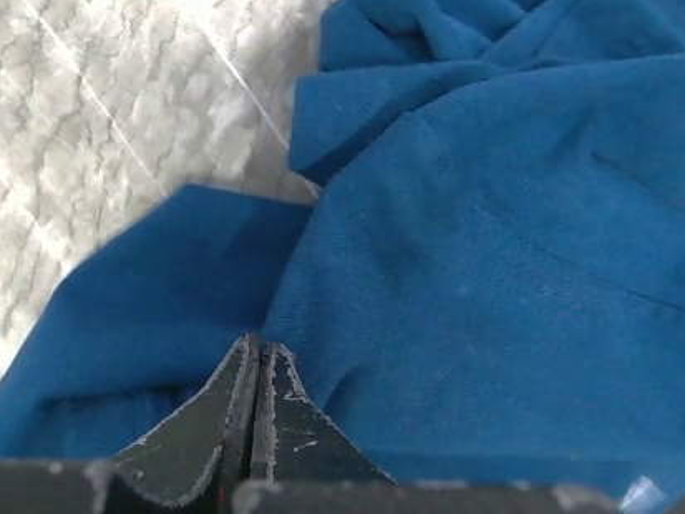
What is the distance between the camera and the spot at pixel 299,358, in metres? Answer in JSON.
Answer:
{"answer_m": 0.156}
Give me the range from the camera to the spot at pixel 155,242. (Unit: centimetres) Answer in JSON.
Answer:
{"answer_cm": 17.8}
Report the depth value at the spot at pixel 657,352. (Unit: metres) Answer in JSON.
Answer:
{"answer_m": 0.191}
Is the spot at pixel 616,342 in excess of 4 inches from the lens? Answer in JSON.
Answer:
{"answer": true}
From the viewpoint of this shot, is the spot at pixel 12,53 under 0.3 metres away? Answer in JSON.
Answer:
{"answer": true}
